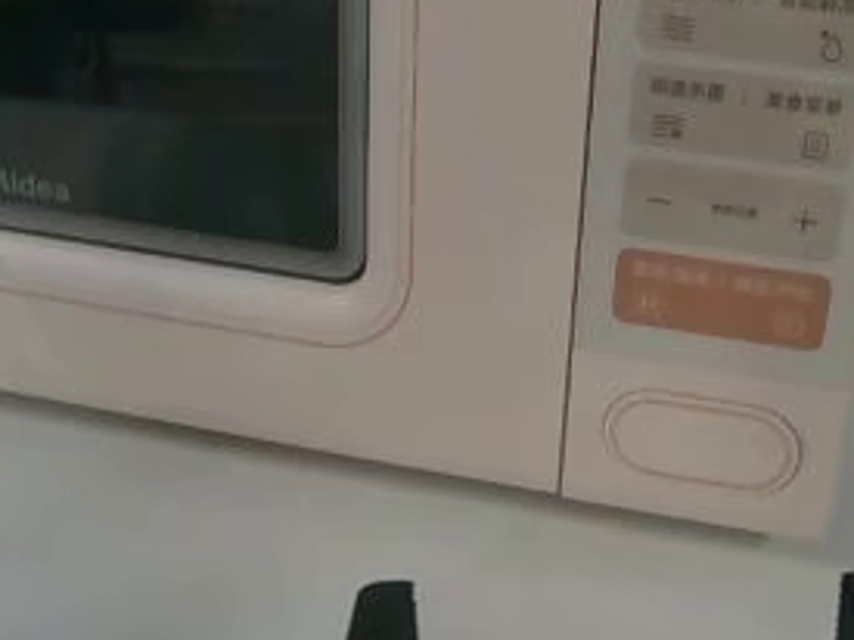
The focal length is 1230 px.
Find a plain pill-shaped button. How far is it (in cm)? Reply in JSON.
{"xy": [706, 436], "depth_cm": 35.6}
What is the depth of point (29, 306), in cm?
38.9
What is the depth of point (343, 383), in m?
0.375
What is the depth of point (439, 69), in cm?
33.2
